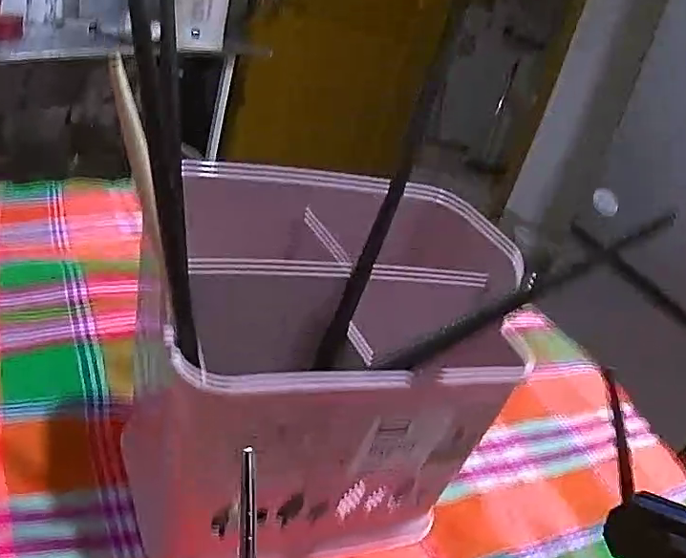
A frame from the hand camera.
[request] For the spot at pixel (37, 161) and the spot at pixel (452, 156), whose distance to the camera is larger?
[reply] spot at pixel (452, 156)
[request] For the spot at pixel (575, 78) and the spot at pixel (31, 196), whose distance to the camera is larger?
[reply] spot at pixel (575, 78)
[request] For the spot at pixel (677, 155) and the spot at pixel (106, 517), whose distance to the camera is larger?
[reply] spot at pixel (677, 155)
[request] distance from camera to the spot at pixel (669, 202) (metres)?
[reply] 1.083
